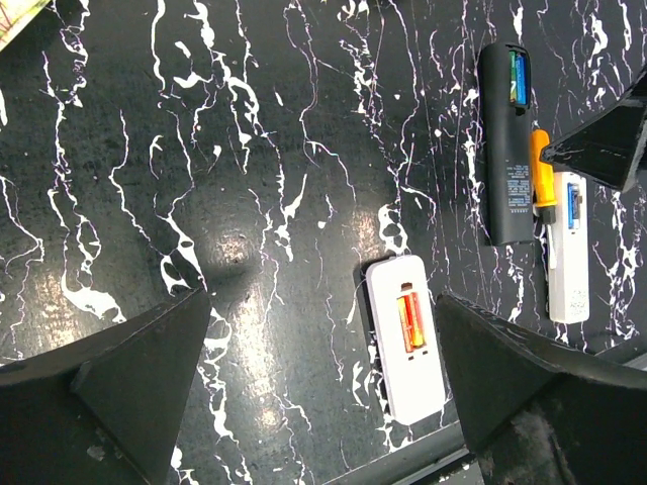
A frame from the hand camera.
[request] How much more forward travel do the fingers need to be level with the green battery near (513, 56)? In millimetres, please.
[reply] 276 mm
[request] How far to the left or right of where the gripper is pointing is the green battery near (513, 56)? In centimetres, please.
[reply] right by 17 cm
